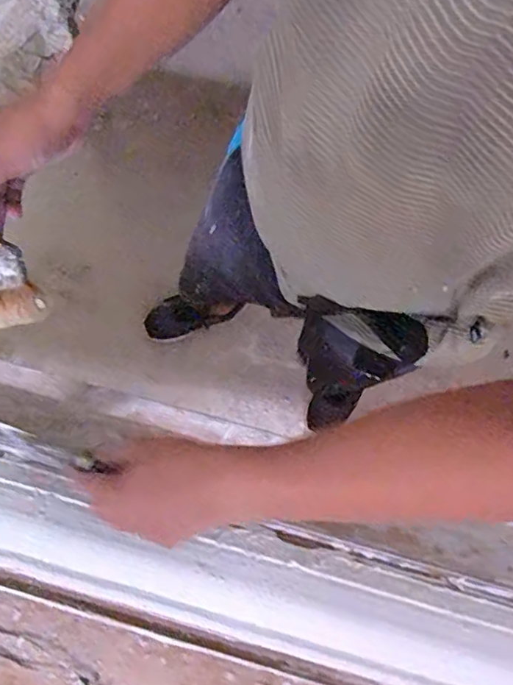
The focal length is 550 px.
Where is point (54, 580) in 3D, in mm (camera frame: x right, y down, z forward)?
(-189, 222, 517)

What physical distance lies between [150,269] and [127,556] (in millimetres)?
1106

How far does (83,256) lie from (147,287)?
200 mm

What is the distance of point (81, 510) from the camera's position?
0.523 meters

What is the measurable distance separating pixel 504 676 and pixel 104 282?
48.22 inches

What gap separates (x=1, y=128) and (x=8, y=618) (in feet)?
1.543

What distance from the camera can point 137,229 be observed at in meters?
1.506

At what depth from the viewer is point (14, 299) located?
50.9 centimetres

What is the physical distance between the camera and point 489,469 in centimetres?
32.6

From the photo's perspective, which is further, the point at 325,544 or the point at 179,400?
the point at 179,400

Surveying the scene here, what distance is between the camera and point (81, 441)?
58.2 cm

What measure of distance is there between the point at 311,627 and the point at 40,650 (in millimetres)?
271

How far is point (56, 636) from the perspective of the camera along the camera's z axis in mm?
558

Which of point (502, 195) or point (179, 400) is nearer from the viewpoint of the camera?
point (502, 195)

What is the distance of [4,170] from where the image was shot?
0.436 metres

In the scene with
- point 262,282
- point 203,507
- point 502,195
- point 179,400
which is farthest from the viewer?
point 179,400

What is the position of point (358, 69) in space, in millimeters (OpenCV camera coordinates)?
(51, -137, 274)

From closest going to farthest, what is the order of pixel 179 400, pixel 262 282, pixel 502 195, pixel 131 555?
pixel 502 195, pixel 131 555, pixel 262 282, pixel 179 400

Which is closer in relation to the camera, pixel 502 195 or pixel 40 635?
pixel 502 195

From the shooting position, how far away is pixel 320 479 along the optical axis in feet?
1.266

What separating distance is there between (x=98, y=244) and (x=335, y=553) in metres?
1.136

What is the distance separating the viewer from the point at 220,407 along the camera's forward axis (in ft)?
4.768

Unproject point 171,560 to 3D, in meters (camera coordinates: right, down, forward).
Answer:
(-0.081, 0.203, 0.526)
